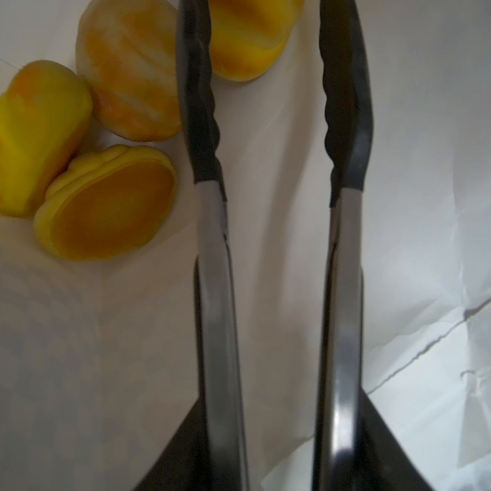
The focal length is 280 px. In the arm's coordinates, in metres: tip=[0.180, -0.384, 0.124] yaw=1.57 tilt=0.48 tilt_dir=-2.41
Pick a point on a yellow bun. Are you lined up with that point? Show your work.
Yellow bun: at (34, 136)
Where the gripper would land: (326, 299)
Offset right in the image ≈ -0.181 m
Offset up in the image ≈ 0.106 m
Image right, in the arm's axes = (cos(yaw), sin(yaw)) = (cos(1.57), sin(1.57)) = (0.001, 1.000)
Image up, in the arm's axes = (-sin(yaw), cos(yaw)) = (-1.000, 0.001)
Move = offset right × image right + offset up × image up = -0.181 × (0.001, 1.000) + 0.106 × (-1.000, 0.001) = (-0.106, -0.181) m
Target = tip + move = (0.180, -0.384) + (-0.106, -0.181) = (0.074, -0.565) m
Length of the move = √((-0.106)² + (-0.181)²) = 0.210 m
Lined up (within 0.02 m)? 0.210 ≥ 0.02, so no
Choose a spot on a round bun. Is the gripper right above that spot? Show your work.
Round bun: at (130, 68)
Where the gripper would land: (326, 299)
Offset right in the image ≈ -0.125 m
Offset up in the image ≈ 0.149 m
Image right, in the arm's axes = (cos(yaw), sin(yaw)) = (cos(1.57), sin(1.57)) = (0.001, 1.000)
Image up, in the arm's axes = (-sin(yaw), cos(yaw)) = (-1.000, 0.001)
Move = offset right × image right + offset up × image up = -0.125 × (0.001, 1.000) + 0.149 × (-1.000, 0.001) = (-0.149, -0.125) m
Target = tip + move = (0.180, -0.384) + (-0.149, -0.125) = (0.031, -0.509) m
Length of the move = √((-0.149)² + (-0.125)²) = 0.194 m
Lined up (within 0.02 m)? 0.194 ≥ 0.02, so no
